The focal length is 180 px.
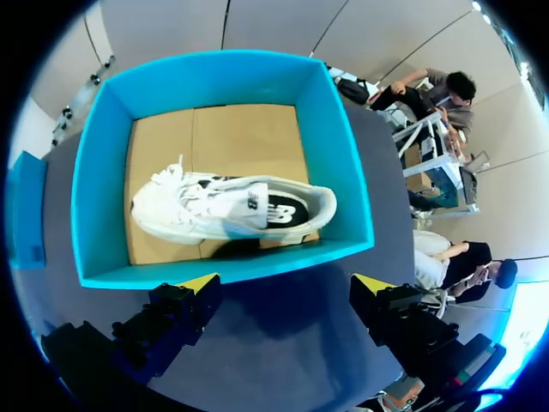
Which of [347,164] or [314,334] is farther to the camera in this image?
[314,334]

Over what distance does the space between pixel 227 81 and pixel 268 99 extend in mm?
101

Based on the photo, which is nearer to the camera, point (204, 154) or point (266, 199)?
point (266, 199)

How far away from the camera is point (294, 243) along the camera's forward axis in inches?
12.02

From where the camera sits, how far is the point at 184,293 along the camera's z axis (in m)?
0.068

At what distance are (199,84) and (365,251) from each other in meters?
0.462

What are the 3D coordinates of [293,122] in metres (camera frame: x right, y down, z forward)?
(0.015, -0.183, 0.341)

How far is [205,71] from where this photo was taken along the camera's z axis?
199mm

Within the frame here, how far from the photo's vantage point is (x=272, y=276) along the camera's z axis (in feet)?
0.980

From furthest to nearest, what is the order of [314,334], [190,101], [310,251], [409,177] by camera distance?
1. [409,177]
2. [314,334]
3. [190,101]
4. [310,251]

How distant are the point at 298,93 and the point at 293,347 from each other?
0.509 m

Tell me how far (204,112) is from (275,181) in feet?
0.725

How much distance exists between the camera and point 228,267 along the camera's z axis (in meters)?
0.179

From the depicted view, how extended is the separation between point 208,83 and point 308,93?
18.0cm

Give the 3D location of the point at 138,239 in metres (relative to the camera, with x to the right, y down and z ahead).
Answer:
(-0.254, 0.048, 0.231)

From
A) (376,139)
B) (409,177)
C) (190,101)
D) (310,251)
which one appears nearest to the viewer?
(310,251)

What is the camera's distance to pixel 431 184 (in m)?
0.905

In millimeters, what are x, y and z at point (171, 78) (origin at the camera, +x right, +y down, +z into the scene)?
(-184, -211, 184)

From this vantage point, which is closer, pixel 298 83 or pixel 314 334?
pixel 298 83

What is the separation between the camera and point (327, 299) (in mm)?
324

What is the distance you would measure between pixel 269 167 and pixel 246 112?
0.126 meters

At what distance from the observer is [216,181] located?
0.200 m

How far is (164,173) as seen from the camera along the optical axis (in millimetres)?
189
